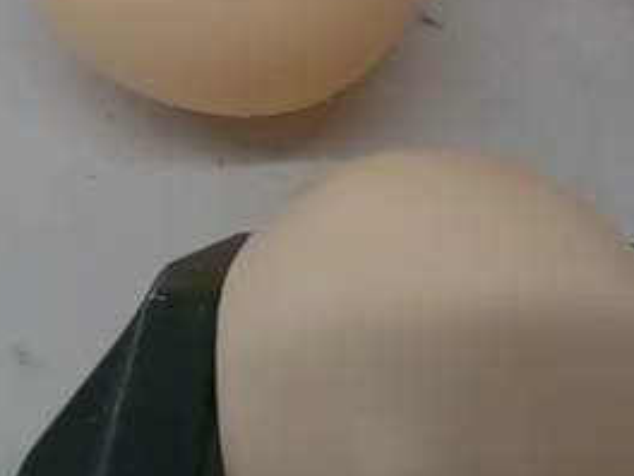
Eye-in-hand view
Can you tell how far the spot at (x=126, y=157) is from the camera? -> 110 millimeters
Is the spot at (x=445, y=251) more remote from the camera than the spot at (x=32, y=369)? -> no
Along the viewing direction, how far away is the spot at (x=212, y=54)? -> 97 millimeters
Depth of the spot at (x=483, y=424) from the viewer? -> 61 millimeters
